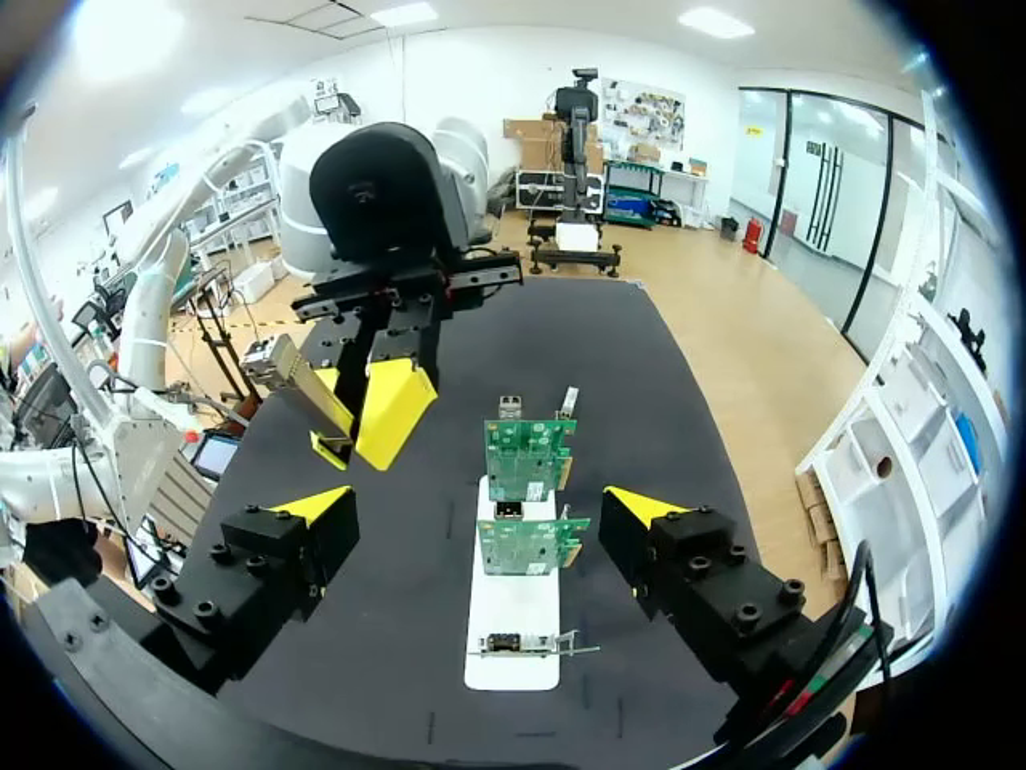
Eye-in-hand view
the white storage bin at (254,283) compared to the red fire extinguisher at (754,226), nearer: the white storage bin
